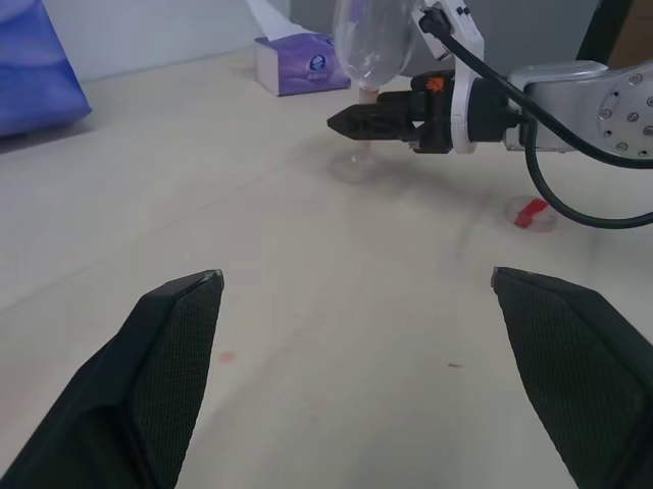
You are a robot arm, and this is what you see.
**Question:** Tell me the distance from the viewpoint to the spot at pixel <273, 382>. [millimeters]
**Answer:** 200

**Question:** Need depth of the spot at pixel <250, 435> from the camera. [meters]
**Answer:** 0.178

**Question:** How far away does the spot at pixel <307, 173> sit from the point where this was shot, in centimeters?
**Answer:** 36.6

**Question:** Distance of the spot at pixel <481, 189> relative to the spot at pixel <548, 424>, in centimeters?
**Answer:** 31.2

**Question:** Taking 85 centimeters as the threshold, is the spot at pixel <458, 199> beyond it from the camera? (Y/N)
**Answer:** N

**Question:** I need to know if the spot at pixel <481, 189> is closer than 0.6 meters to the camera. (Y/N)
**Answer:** Y

